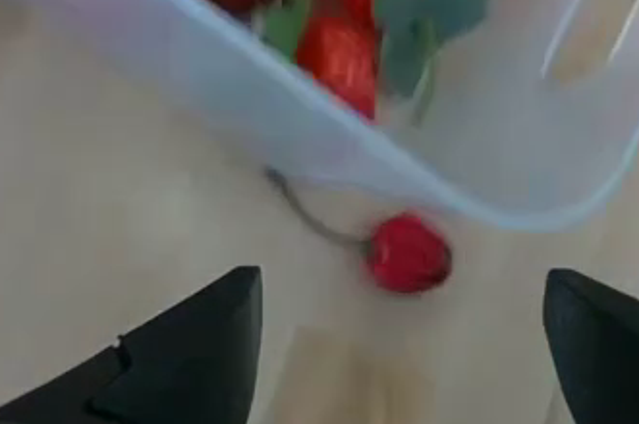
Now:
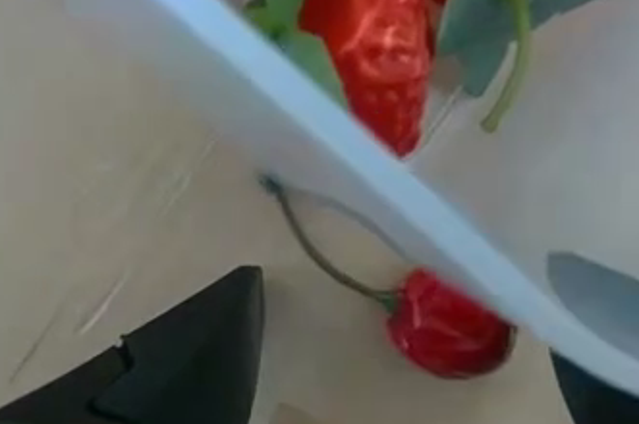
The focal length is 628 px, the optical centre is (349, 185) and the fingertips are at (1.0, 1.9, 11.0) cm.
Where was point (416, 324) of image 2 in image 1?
[384, 261]
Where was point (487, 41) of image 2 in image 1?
[411, 60]
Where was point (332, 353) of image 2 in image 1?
[328, 290]
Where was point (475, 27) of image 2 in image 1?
[402, 52]
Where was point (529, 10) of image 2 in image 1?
[435, 40]
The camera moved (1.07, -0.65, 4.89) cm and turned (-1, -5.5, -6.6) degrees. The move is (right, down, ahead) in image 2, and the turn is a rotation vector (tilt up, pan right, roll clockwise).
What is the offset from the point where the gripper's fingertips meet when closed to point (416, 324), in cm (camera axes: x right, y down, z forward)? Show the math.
In image 1: (384, 261)
Lens distortion: small
With the camera's turn undone = (384, 261) rotated by (1, 5.5, 6.6) degrees = (436, 258)
Disparity in y = 258 - 324 = -66 px
Pixels from centre = 258 - 185 = 73 px
Depth = (focal length * move down - pixels from centre * move ahead) / disparity = (628 * (-0.65) - 73 * 4.89) / (-66) = (-408.2 - 356.97) / (-66) = -765.17 / (-66) = 11.6 cm
Right of the camera = (x - centre x) * depth / focal length = (416 - 349) * 11.6 / 628 = 1.2 cm
Down from the camera = (y - centre y) * depth / focal length = (324 - 185) * 11.6 / 628 = 2.6 cm
From the fingertips = (right, down, depth) - fingertips = (1.2, 2.6, 11.6) - (1.0, 1.9, 11.0) = (0.2, 0.7, 0.6) cm
Between the fingers? yes
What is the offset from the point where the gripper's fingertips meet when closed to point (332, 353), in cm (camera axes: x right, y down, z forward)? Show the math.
In image 1: (328, 290)
Lens distortion: small
With the camera's turn undone = (328, 290) rotated by (1, 5.5, 6.6) degrees = (377, 279)
Disparity in y = 279 - 353 = -74 px
Pixels from centre = 279 - 185 = 94 px
Depth = (focal length * move down - pixels from centre * move ahead) / disparity = (628 * (-0.65) - 94 * 4.89) / (-74) = (-408.2 - 459.66) / (-74) = -867.86 / (-74) = 11.7 cm
Right of the camera = (x - centre x) * depth / focal length = (332 - 349) * 11.7 / 628 = -0.3 cm
Down from the camera = (y - centre y) * depth / focal length = (353 - 185) * 11.7 / 628 = 3.1 cm
From the fingertips = (right, down, depth) - fingertips = (-0.3, 3.1, 11.7) - (1.0, 1.9, 11.0) = (-1.3, 1.2, 0.7) cm
Between the fingers? maybe
